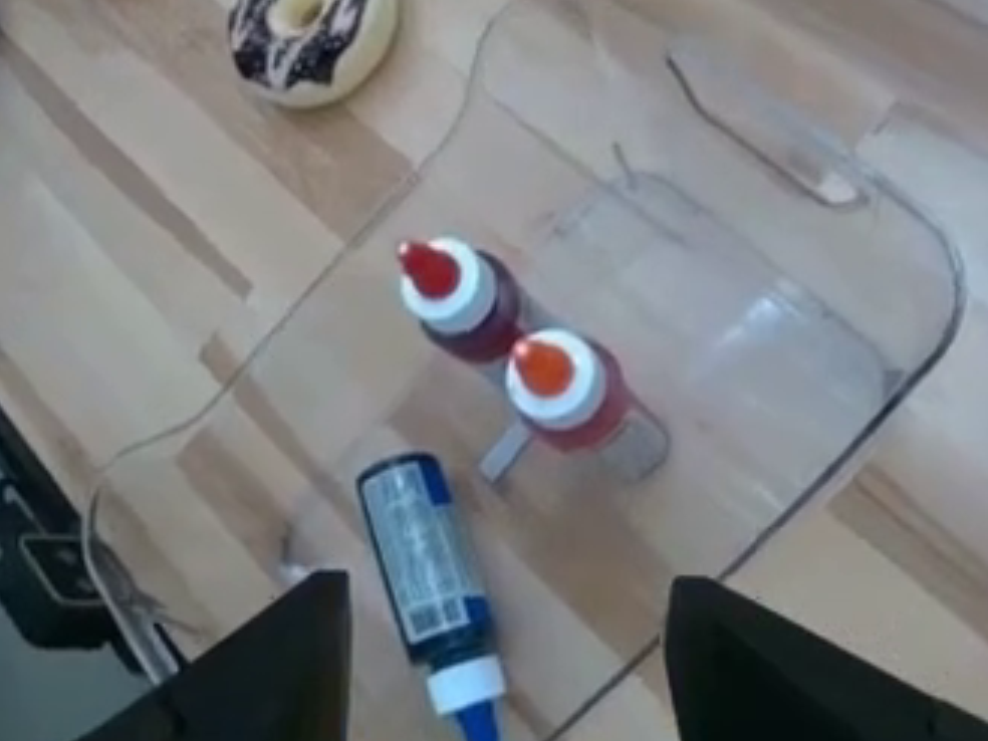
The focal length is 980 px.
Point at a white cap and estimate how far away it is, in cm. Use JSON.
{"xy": [468, 682], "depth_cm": 35.3}
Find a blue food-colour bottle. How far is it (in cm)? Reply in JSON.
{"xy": [441, 606], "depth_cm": 35.6}
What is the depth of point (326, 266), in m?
0.447
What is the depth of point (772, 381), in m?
0.360
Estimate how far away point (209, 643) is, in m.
0.439
